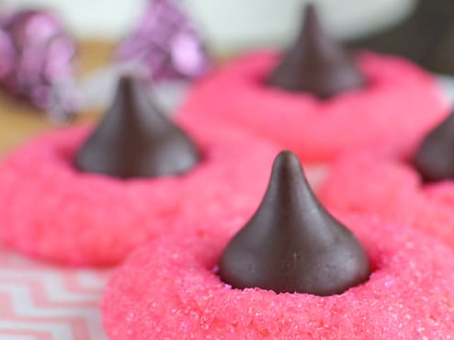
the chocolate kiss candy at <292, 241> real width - 0.7 inches
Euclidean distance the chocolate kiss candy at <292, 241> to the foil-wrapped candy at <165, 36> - 5.6 inches
